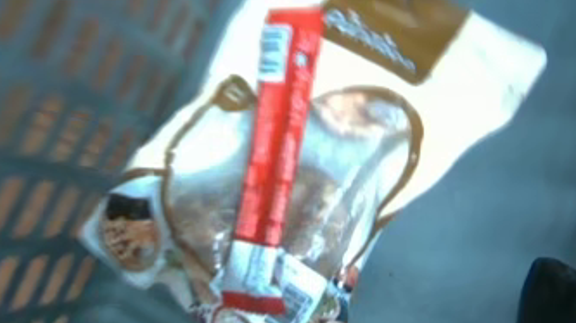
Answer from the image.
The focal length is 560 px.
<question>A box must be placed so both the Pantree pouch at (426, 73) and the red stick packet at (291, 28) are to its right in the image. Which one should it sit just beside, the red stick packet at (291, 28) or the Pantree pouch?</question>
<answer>the red stick packet</answer>
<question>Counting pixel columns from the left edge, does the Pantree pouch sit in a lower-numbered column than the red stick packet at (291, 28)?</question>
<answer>no</answer>
